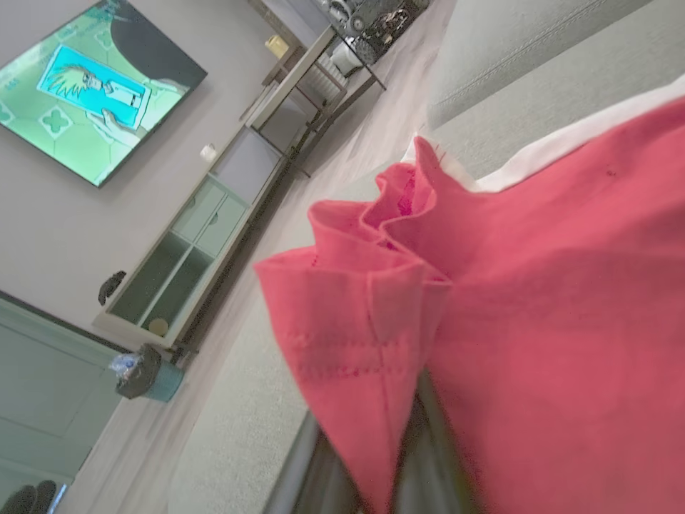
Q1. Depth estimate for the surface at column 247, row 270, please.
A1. 2203 mm from the camera.

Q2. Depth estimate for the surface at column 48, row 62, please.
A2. 2119 mm from the camera.

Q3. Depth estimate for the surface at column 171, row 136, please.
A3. 2519 mm from the camera.

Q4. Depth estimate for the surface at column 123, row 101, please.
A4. 2319 mm from the camera.

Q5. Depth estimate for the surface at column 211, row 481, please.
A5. 325 mm from the camera.

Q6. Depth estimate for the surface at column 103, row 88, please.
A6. 2265 mm from the camera.

